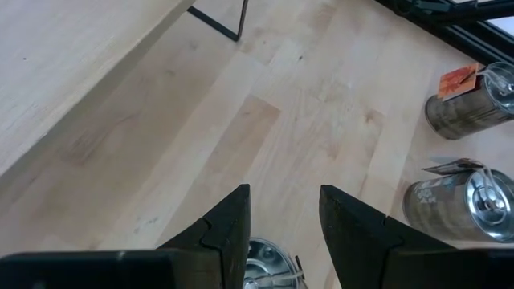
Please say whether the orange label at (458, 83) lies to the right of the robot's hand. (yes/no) yes
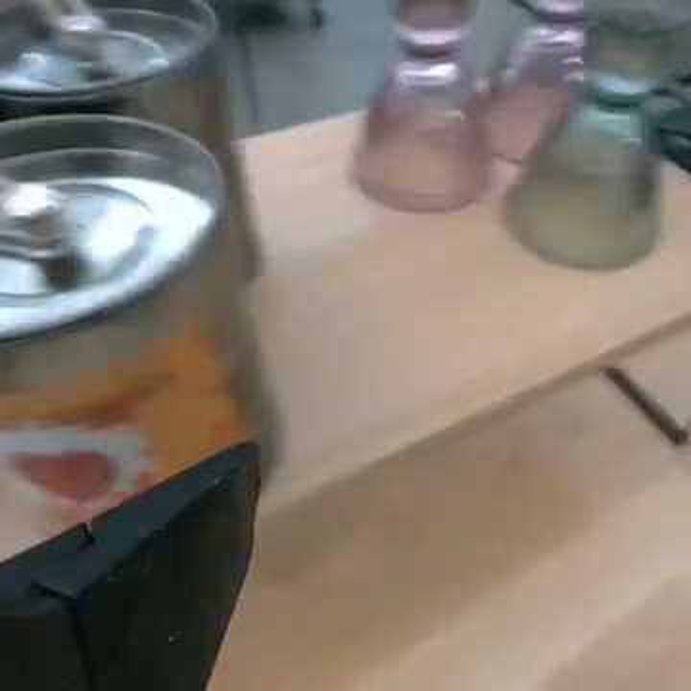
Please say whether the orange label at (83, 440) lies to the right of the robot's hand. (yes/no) no
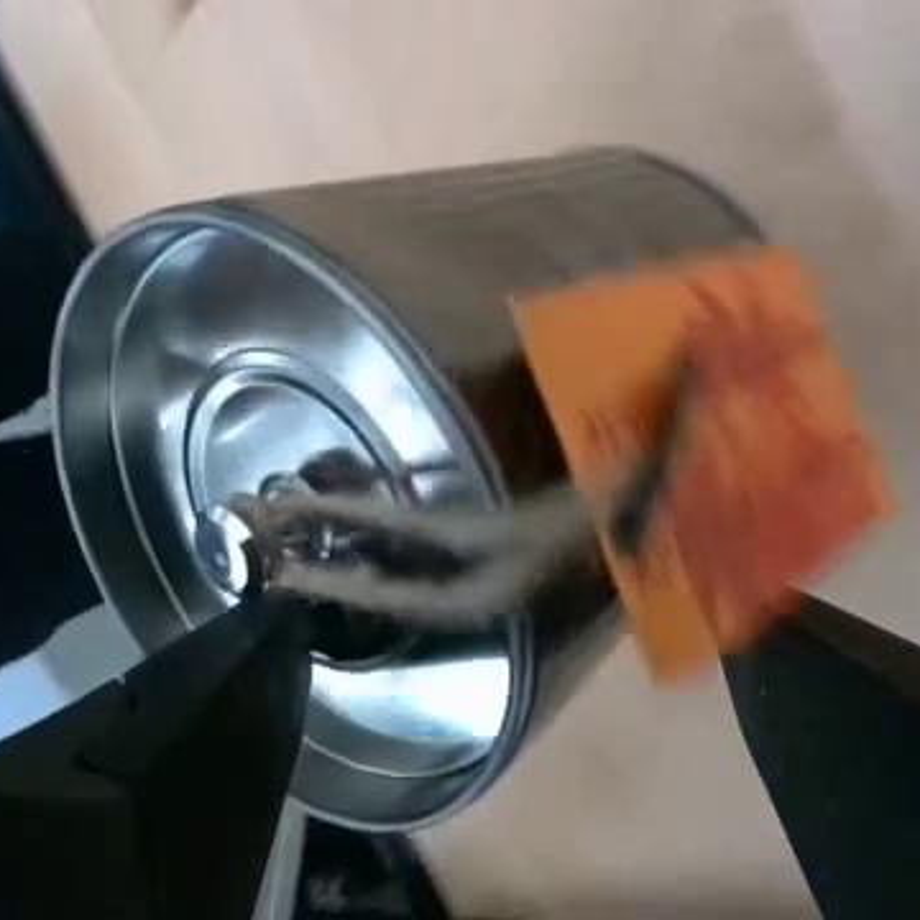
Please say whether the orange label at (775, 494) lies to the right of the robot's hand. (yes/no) yes
